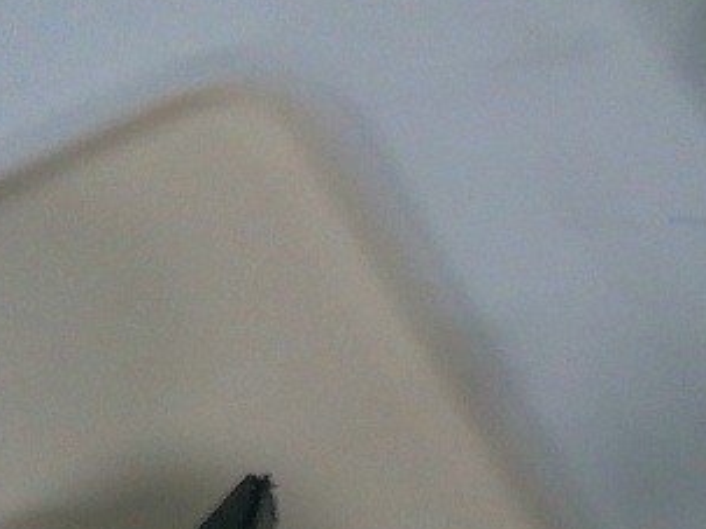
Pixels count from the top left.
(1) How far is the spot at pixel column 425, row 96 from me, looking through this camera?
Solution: Looks like 33 centimetres.
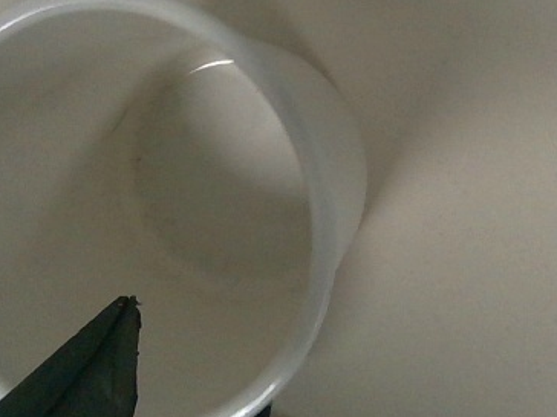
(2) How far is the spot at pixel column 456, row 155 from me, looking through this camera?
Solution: Looks like 19 centimetres.
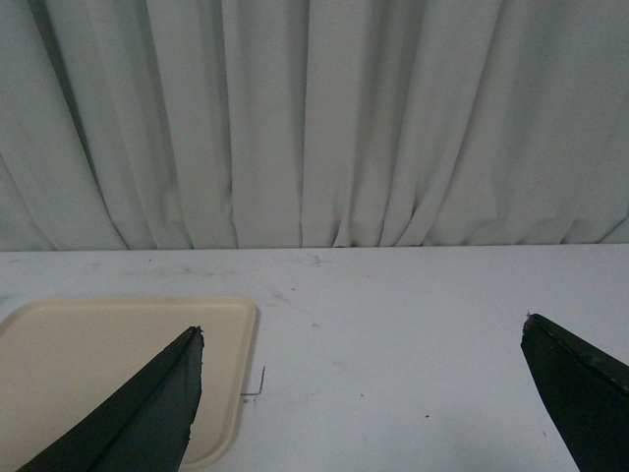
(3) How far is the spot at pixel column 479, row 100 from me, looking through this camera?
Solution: Looks like 49 centimetres.
